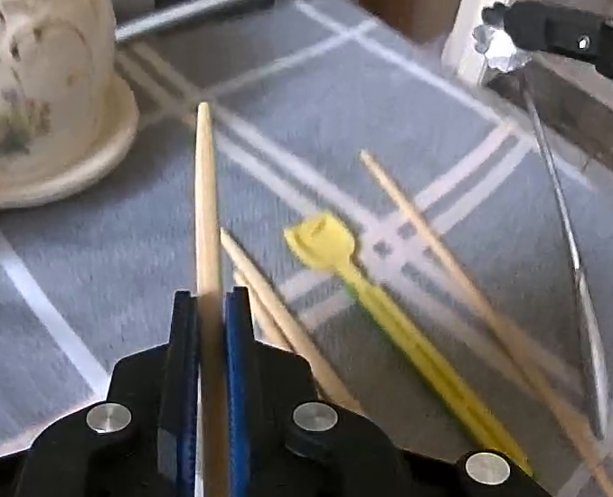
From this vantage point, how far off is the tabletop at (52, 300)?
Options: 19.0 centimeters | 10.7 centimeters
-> 19.0 centimeters
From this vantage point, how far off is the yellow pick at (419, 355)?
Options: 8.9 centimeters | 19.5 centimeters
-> 19.5 centimeters
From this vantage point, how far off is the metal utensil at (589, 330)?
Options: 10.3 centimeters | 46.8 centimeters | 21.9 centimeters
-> 21.9 centimeters
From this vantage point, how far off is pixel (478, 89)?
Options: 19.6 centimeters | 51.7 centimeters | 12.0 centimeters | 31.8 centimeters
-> 31.8 centimeters
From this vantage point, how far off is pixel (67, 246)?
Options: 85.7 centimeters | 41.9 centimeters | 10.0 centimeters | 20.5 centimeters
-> 20.5 centimeters
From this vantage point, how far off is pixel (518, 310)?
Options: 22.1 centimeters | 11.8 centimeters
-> 22.1 centimeters
